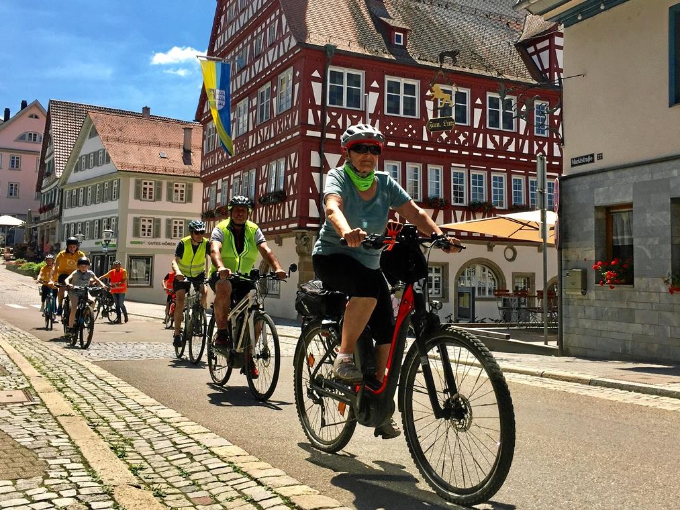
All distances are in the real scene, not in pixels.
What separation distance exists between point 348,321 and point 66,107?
63.0m

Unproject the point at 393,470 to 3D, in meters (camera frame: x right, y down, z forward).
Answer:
(0.31, 1.26, 4.42)

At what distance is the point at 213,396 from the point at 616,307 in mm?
8103

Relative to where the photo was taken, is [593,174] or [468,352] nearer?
[468,352]

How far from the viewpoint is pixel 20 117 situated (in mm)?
78536

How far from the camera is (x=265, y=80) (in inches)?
1162

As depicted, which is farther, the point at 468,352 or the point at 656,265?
the point at 656,265

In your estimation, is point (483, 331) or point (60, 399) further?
point (483, 331)

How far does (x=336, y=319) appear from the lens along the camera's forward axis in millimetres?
4625

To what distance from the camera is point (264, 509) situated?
3493 millimetres

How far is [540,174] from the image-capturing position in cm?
1356

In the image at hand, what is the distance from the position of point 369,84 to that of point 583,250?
51.8 feet

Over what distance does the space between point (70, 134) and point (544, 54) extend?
141 feet

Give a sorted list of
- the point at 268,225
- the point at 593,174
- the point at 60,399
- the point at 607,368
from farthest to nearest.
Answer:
the point at 268,225 > the point at 593,174 > the point at 607,368 > the point at 60,399

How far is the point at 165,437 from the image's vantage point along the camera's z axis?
16.8 ft

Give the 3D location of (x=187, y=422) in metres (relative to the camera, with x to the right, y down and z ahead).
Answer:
(-1.14, 1.25, 5.61)

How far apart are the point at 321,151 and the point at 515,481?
75.3ft

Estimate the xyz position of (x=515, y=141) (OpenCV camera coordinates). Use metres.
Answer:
(7.03, -4.54, 30.08)

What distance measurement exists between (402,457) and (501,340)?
9586mm

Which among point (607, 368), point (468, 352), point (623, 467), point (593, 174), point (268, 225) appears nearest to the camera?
point (468, 352)

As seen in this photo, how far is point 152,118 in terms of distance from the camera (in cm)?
5468

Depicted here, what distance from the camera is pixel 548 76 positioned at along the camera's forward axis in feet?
102

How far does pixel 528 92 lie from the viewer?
98.5 ft
